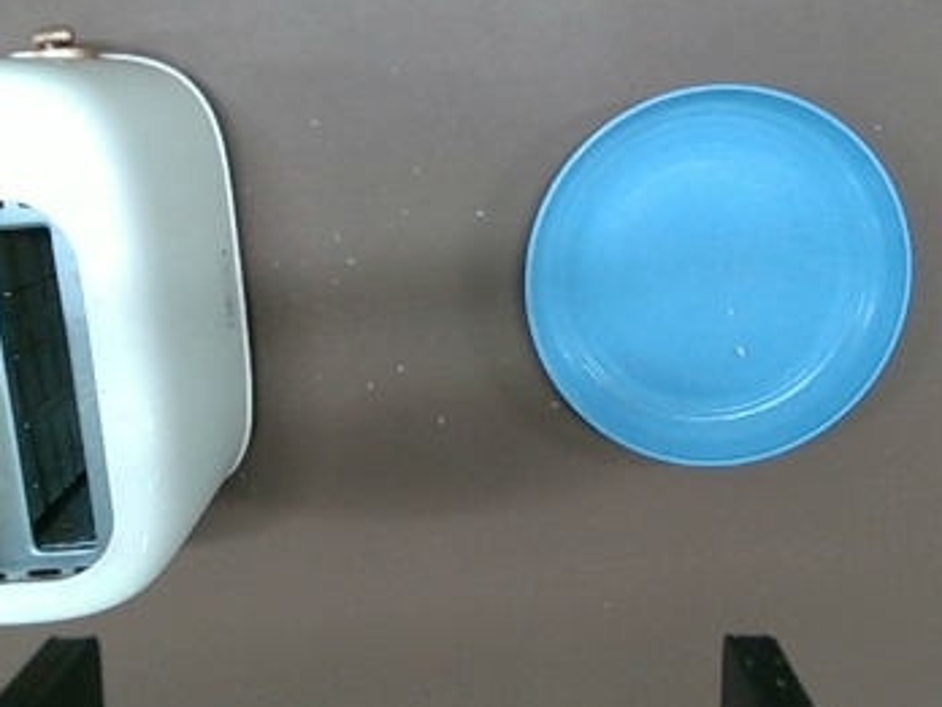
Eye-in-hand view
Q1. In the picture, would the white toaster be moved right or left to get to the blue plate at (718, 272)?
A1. right

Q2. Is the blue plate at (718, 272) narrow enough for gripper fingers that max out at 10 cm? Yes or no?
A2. no

